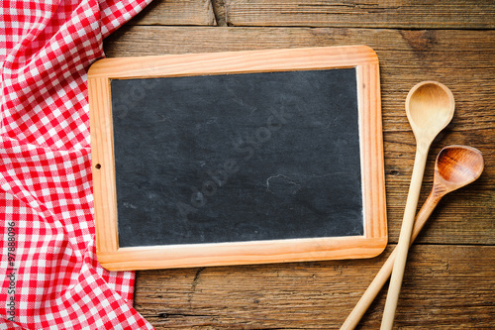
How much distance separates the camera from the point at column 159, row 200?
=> Along the camera's viewing axis, the point at column 159, row 200 is 51 centimetres out.
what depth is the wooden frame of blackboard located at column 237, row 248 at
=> The camera sees the wooden frame of blackboard located at column 237, row 248 at a depth of 51 centimetres.
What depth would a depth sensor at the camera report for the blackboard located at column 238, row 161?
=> From the viewpoint of this photo, the blackboard located at column 238, row 161 is 51 centimetres away.
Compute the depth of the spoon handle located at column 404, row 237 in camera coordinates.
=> The spoon handle located at column 404, row 237 appears at a camera distance of 50 centimetres.
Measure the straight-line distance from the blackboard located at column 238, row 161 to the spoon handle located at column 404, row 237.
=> The estimated distance from the spoon handle located at column 404, row 237 to the blackboard located at column 238, row 161 is 20 centimetres.
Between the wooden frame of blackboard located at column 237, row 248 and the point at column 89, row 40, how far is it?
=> Measured point to point, the point at column 89, row 40 and the wooden frame of blackboard located at column 237, row 248 are 28 centimetres apart.
